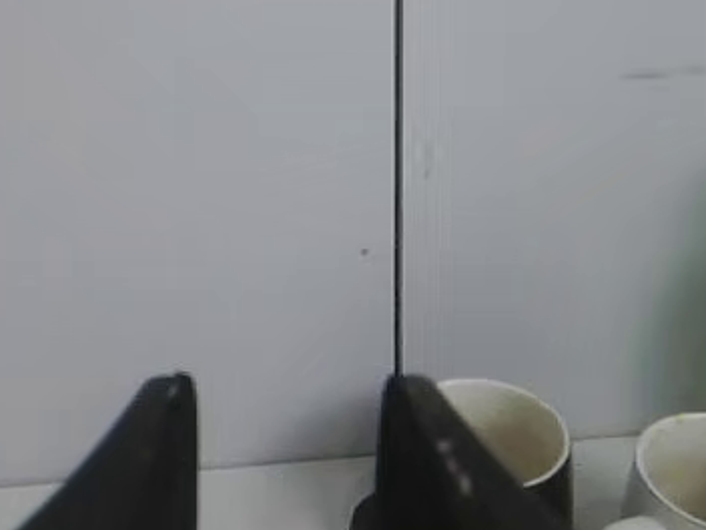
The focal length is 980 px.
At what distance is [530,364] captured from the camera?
59.3cm

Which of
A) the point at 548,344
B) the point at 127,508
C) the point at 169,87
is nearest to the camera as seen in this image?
the point at 127,508

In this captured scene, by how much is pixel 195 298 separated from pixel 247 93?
0.118 m

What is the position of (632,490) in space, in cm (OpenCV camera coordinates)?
(12.4, 10.0, 46.7)

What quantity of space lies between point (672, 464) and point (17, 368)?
1.108 ft

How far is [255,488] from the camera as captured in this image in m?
0.568

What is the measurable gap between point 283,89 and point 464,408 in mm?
187

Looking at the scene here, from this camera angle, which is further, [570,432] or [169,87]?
[570,432]

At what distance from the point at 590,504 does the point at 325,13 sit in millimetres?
304

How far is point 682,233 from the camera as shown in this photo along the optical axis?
572 mm

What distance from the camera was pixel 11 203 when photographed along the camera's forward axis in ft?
1.616

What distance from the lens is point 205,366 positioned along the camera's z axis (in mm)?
553

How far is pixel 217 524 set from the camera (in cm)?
54.2

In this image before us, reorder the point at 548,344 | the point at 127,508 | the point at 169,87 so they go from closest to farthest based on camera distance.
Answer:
the point at 127,508 → the point at 169,87 → the point at 548,344

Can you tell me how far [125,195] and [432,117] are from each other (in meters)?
0.164

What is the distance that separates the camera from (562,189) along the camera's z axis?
54.6 centimetres

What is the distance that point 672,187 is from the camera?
1.828 feet

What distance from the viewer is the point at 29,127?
18.78 inches

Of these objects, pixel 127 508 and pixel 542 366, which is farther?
pixel 542 366

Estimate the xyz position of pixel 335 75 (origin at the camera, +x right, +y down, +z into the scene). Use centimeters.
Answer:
(-0.8, -9.6, 49.3)

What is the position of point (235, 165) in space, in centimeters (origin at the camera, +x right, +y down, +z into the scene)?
(-6.1, -5.1, 50.5)

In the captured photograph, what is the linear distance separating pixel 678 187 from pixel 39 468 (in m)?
0.390

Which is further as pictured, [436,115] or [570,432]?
[570,432]
